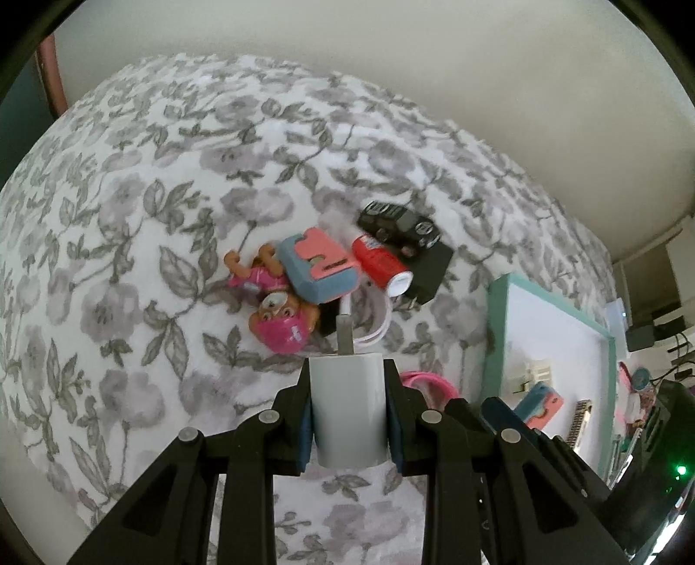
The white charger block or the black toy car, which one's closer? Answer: The white charger block is in front.
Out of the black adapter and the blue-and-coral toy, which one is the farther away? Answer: The black adapter lies farther out.
